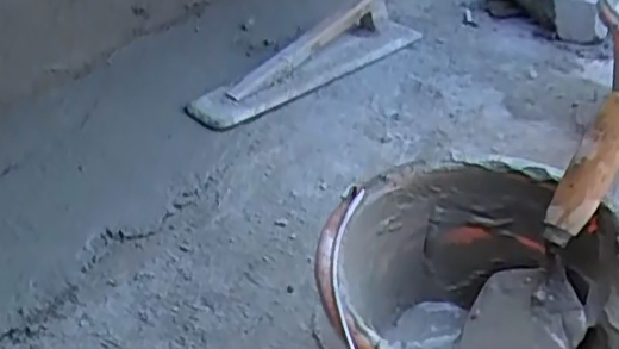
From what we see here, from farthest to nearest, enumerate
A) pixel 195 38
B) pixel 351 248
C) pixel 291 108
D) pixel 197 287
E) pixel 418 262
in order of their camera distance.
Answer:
pixel 195 38 > pixel 291 108 > pixel 197 287 > pixel 418 262 > pixel 351 248

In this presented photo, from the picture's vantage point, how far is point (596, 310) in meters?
0.580

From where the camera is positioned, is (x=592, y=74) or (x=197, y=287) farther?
(x=592, y=74)

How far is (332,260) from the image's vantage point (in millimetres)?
528

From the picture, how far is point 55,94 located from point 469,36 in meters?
0.598

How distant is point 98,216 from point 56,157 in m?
0.125

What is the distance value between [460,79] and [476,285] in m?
0.466

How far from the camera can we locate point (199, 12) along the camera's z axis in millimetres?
1192

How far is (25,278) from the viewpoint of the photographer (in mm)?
732

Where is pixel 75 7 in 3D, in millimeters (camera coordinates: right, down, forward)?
(-322, -229, 997)

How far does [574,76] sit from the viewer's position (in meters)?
1.067

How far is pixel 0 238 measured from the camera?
77.8 centimetres

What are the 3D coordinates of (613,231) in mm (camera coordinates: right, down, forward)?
(237, 45, 571)

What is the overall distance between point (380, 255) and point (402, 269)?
39 mm

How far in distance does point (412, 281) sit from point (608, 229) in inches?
6.75

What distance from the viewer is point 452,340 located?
646 millimetres

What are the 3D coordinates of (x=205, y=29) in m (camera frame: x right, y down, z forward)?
(-0.169, -0.236, 1.180)

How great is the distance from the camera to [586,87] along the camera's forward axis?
104.9 cm

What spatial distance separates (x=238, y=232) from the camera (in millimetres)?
797

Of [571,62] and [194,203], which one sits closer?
[194,203]

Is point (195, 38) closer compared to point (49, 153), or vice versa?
point (49, 153)

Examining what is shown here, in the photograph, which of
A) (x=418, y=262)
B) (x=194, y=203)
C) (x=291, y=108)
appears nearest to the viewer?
(x=418, y=262)

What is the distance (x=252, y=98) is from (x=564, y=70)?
0.462 metres
